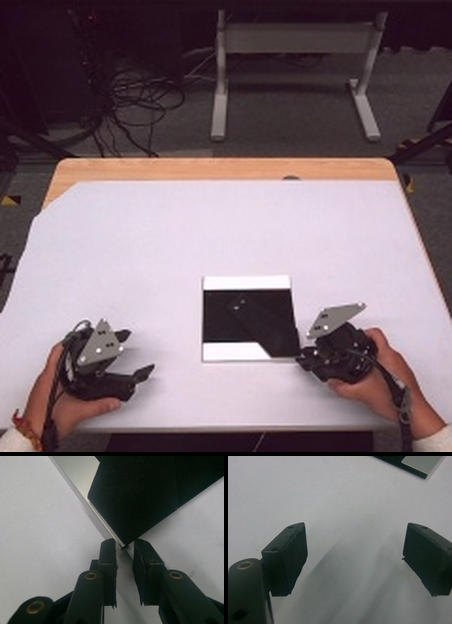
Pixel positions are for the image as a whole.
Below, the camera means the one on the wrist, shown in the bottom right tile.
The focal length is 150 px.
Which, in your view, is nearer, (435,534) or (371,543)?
(435,534)

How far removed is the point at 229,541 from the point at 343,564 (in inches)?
3.90

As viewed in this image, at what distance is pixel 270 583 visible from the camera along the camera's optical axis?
76 millimetres

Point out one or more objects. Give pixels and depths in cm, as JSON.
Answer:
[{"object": "sheet", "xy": [411, 463], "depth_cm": 15.4}]

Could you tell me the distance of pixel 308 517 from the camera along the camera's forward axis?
13.5cm

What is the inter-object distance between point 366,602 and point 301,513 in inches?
3.61

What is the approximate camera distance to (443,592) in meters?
0.074

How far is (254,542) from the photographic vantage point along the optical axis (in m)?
0.129

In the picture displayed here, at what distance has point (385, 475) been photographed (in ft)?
0.494

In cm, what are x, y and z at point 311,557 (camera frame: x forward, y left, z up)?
(11.8, 2.2, -1.4)

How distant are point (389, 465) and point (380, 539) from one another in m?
0.088

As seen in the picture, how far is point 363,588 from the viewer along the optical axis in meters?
0.104

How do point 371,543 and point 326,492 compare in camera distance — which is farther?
point 326,492

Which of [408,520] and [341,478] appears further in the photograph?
[341,478]

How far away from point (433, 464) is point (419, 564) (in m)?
0.123

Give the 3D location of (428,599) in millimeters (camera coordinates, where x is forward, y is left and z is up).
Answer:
(97, -59, -39)

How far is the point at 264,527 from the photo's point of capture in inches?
5.31

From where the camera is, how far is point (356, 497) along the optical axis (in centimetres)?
14.1
